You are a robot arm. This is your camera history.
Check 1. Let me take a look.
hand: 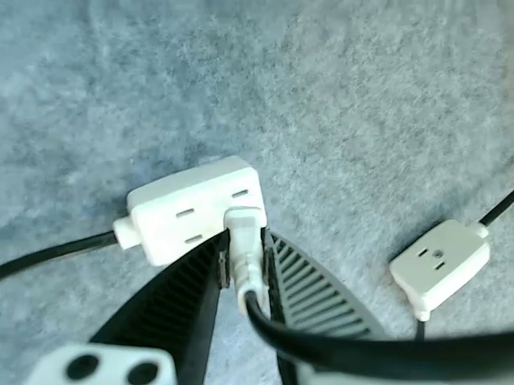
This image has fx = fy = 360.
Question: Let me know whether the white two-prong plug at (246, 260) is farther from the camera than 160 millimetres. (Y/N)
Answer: N

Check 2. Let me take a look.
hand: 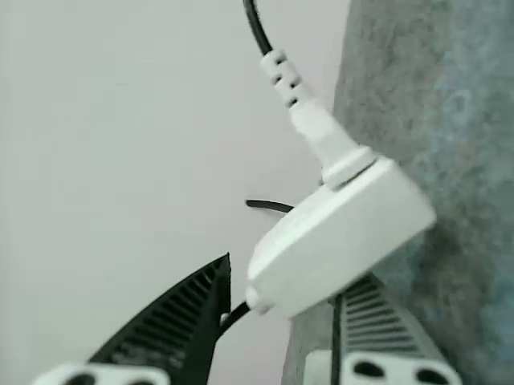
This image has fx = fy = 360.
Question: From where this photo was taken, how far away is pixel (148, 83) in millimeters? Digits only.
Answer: 222

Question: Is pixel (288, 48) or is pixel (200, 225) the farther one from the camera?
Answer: pixel (200, 225)

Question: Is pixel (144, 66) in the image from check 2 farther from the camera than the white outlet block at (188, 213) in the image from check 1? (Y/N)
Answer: Y

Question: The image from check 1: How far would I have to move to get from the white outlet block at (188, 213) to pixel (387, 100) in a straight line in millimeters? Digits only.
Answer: 104

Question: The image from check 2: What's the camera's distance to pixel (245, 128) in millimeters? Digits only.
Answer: 225

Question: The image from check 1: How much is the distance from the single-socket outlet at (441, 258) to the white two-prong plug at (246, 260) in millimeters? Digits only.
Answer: 129

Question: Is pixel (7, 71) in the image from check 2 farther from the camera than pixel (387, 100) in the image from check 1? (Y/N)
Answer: Y

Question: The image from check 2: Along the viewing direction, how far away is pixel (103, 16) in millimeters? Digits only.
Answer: 210

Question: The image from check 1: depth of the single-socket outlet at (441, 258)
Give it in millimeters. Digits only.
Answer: 192

